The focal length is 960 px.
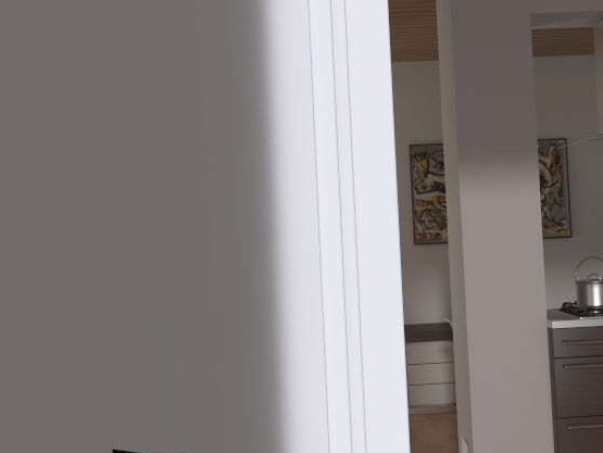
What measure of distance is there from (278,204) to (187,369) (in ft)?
0.80

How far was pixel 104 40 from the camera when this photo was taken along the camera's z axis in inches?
49.5

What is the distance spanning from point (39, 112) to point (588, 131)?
7006 mm

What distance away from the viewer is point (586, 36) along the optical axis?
6.89 meters

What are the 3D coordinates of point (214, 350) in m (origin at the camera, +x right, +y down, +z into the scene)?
(-0.11, 0.16, 1.26)

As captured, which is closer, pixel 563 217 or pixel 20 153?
pixel 20 153

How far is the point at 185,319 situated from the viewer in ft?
4.13

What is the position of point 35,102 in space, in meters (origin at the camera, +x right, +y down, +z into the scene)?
(-0.35, -0.16, 1.26)

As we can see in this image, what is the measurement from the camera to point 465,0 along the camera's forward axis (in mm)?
4734

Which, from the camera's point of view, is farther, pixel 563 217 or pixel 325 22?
pixel 563 217

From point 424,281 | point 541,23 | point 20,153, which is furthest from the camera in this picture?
point 424,281

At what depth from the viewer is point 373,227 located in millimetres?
1295

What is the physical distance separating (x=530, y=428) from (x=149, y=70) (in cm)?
391

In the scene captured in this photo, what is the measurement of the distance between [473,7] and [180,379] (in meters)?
3.84

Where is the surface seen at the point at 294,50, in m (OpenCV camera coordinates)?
(-0.01, -0.23, 1.26)

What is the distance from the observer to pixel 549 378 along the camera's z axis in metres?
4.75

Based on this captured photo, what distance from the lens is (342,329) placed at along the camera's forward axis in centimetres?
127

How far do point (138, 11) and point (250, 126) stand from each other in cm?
21

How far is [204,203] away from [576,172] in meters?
6.87

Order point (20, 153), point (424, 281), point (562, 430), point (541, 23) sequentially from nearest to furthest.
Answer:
point (20, 153), point (562, 430), point (541, 23), point (424, 281)

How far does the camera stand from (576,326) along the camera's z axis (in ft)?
15.3

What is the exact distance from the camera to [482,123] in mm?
4736
